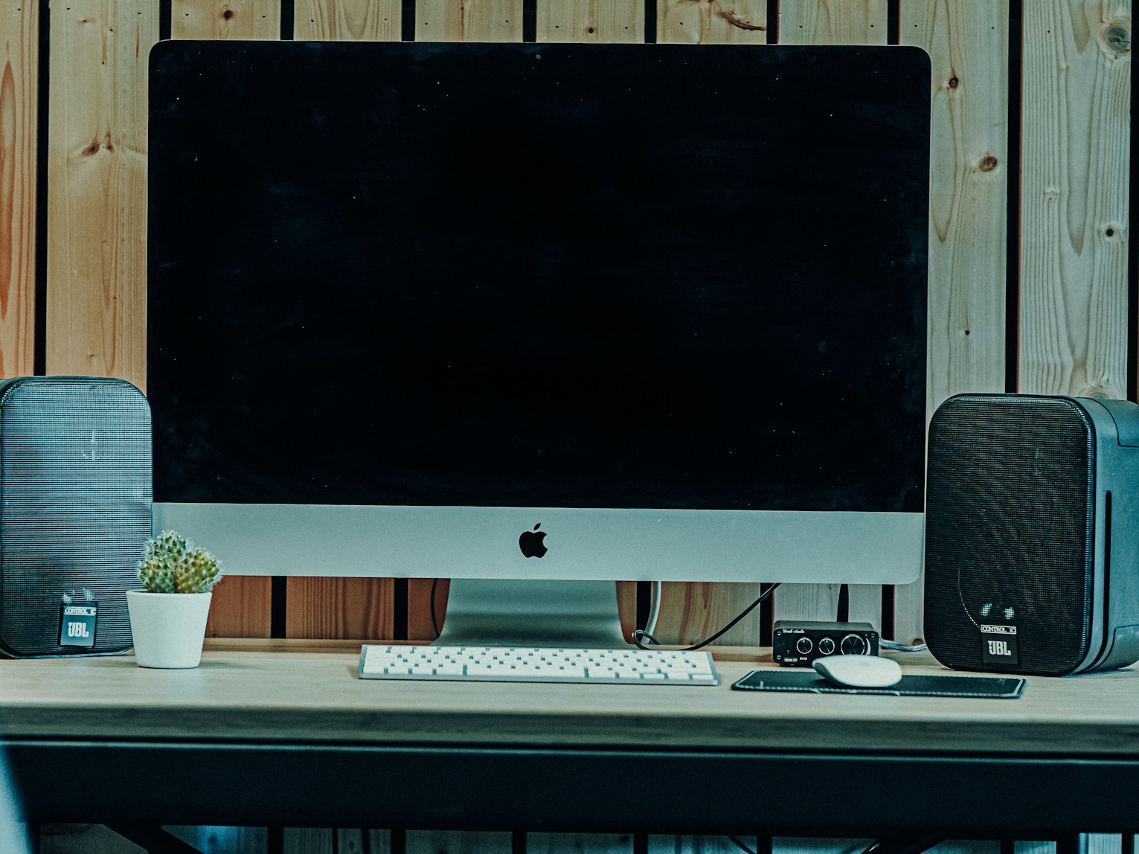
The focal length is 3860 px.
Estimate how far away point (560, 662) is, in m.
3.01
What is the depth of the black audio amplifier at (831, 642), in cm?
312.6
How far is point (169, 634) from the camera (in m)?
3.06
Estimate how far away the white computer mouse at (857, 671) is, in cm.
299.3
